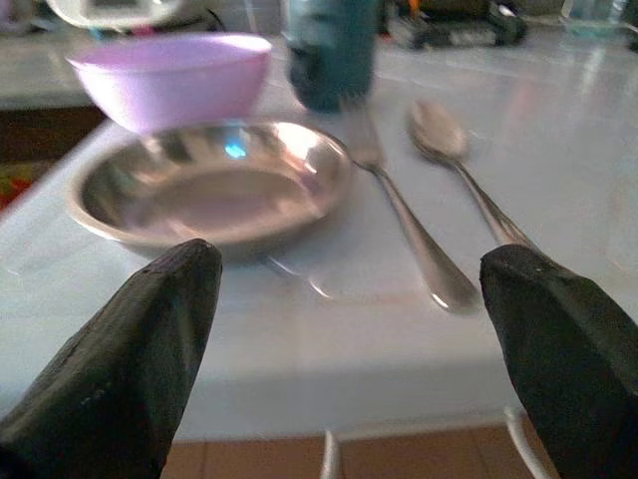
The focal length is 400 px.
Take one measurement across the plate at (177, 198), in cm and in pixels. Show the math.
Real size ≈ 13.0 cm
Opposite edges: (72, 216), (350, 169)
Size in the image = √((350 − 72)² + (216 − 169)²) = 282 px
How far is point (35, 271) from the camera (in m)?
0.187
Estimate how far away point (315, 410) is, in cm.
15.1
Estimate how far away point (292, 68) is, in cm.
33.7
